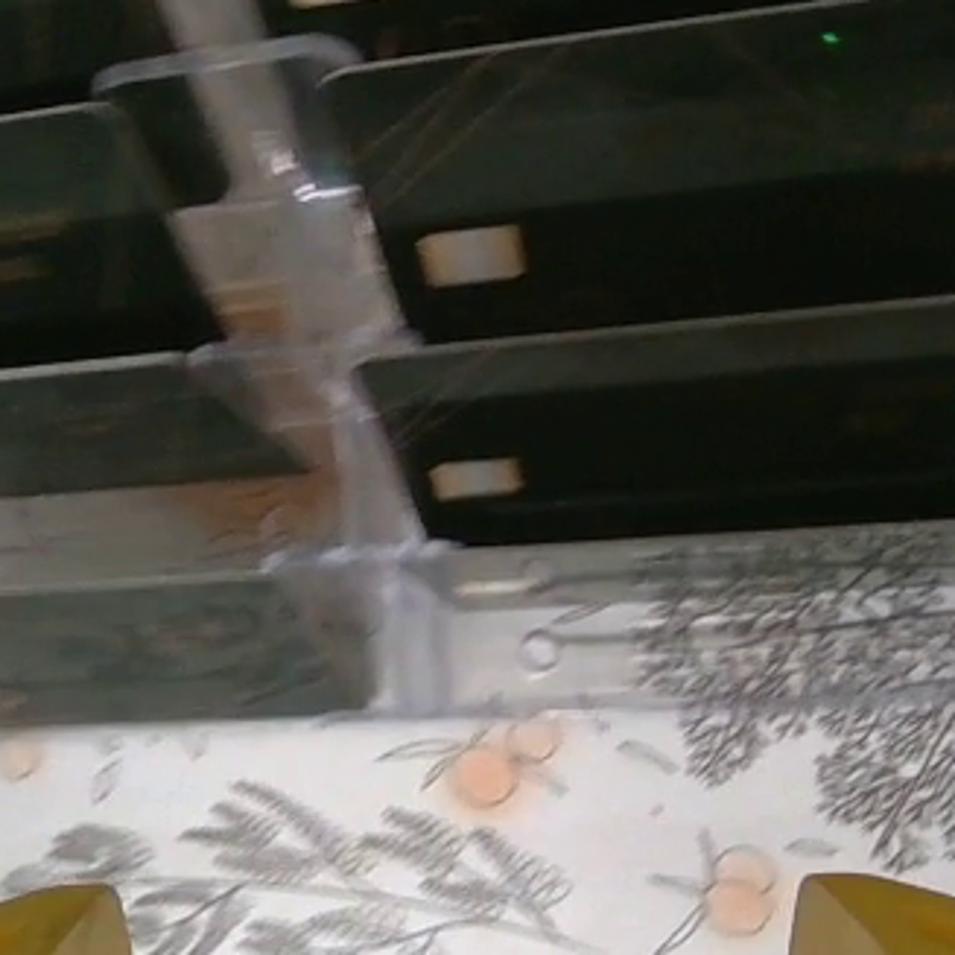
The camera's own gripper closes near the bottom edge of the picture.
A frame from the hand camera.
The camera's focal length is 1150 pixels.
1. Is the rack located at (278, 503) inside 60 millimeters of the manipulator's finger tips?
no
